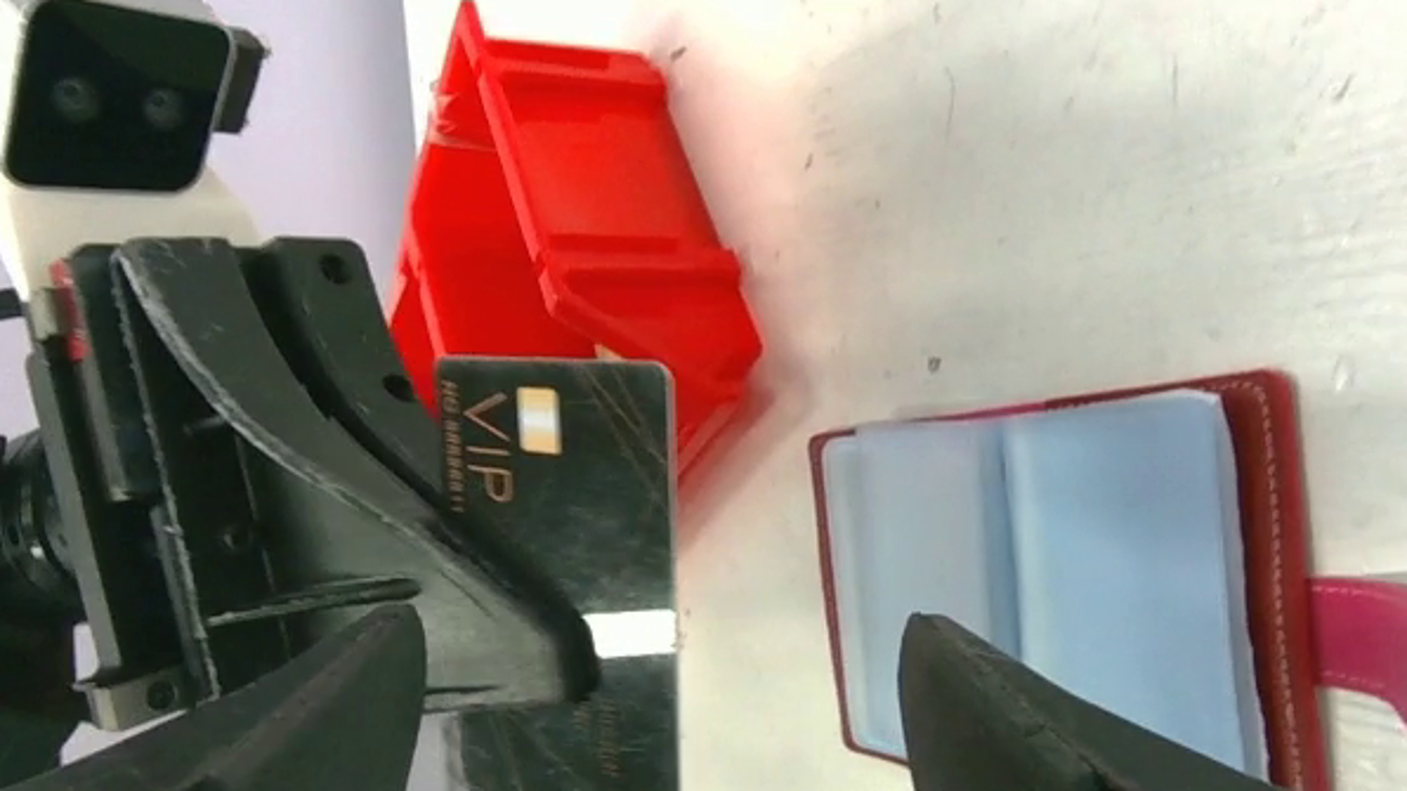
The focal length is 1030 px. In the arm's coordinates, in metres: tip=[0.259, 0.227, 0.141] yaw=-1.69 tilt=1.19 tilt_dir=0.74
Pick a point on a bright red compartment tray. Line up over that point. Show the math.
Bright red compartment tray: at (572, 197)
Spot straight below the gripper: (1206, 527)
Gap right in the image ≈ -0.213 m
Gap up in the image ≈ 0.075 m
Image right, in the arm's axes = (cos(yaw), sin(yaw)) = (cos(-1.69), sin(-1.69)) = (-0.119, -0.993)
Image up, in the arm's axes = (-sin(yaw), cos(yaw)) = (0.993, -0.119)
Move = gap right × image right + gap up × image up = -0.213 × (-0.119, -0.993) + 0.075 × (0.993, -0.119) = (0.100, 0.203) m
New position = tip + move = (0.259, 0.227) + (0.100, 0.203) = (0.359, 0.430) m
Distance to move = √(0.100² + 0.203²) = 0.226 m
Lined up to begin with (within 0.02 m)? 0.226 ≥ 0.02, so no
